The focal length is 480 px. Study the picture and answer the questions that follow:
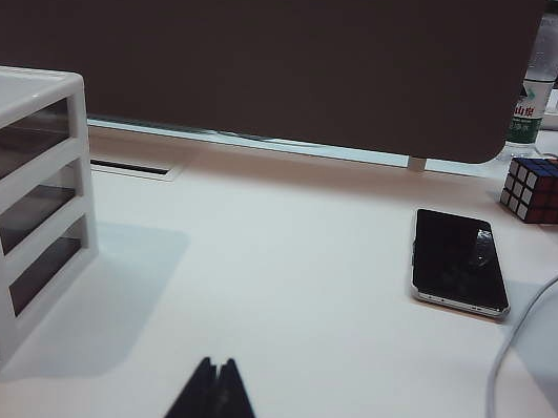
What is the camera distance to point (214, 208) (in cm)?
51.8

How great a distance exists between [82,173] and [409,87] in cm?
40.4

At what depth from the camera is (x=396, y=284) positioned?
418 millimetres

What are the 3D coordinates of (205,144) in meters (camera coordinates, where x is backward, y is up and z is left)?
(-0.688, 0.094, 0.107)

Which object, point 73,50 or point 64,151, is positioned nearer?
point 64,151

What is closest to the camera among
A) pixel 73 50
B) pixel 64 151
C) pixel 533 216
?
pixel 64 151

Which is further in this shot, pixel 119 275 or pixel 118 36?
pixel 118 36

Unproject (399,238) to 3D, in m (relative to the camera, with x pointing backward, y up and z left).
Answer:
(-0.488, -0.030, -0.122)

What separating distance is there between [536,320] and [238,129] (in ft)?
1.418

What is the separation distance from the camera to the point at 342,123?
634 millimetres

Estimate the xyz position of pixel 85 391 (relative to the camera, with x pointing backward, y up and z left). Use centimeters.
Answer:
(-29.3, -11.1, 11.8)

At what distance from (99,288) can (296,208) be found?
0.760 feet

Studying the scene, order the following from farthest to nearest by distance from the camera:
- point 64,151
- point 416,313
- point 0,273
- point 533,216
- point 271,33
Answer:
1. point 271,33
2. point 533,216
3. point 416,313
4. point 64,151
5. point 0,273

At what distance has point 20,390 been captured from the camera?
289 millimetres

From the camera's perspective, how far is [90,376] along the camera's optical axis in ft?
0.994

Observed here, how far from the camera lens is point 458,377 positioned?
32.6cm

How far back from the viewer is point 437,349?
34.9 cm

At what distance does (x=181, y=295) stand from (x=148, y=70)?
0.386 metres

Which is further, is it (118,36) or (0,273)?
(118,36)

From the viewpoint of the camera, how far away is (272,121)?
65.1cm

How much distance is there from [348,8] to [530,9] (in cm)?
19.7

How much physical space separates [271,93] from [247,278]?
0.309 metres

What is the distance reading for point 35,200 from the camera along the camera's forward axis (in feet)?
1.116
